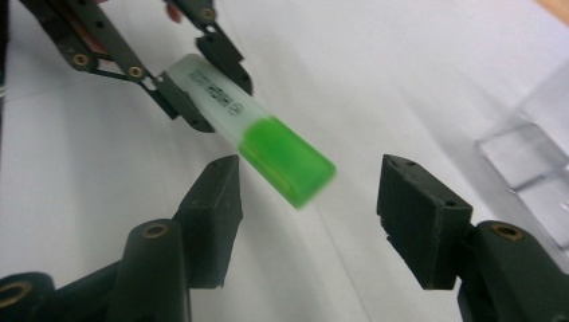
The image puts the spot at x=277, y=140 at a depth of 12.9 cm.
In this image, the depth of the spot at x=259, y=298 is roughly 16.9 cm.
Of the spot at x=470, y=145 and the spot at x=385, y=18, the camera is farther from the spot at x=385, y=18.
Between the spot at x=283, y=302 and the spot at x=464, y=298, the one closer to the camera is the spot at x=464, y=298.
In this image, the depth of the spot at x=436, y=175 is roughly 20.6 cm.
